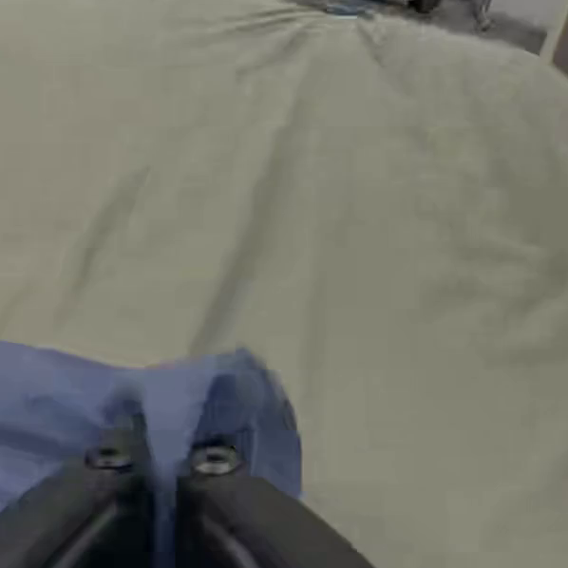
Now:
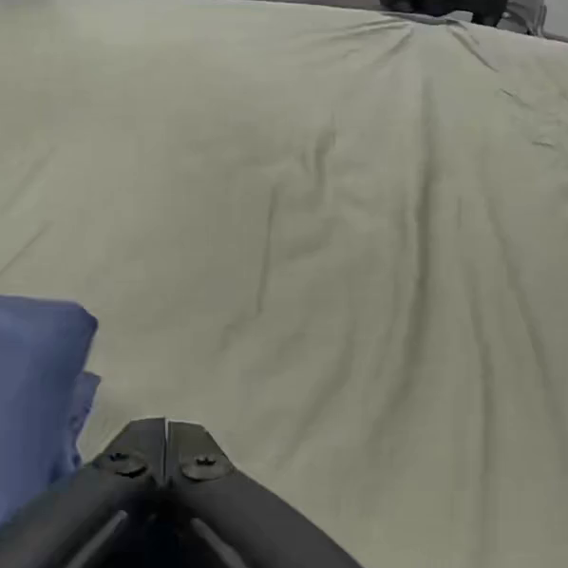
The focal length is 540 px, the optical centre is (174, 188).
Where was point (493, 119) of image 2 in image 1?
[370, 167]
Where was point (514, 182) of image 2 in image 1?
[366, 280]
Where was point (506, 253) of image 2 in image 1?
[312, 410]
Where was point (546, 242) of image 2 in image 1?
[380, 390]
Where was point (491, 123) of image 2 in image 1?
[365, 175]
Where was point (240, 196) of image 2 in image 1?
out of view
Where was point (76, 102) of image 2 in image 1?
out of view
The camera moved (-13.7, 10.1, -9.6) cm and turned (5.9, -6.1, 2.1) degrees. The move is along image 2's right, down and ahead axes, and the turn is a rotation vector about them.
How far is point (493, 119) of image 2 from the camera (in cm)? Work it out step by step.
Match in image 1: (370, 167)
Lens distortion: too large to triangulate
Depth by eye ≈ 55.0 cm
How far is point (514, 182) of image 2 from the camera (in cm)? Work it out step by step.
Match in image 1: (366, 280)
Lens distortion: too large to triangulate
Depth by eye ≈ 43.7 cm
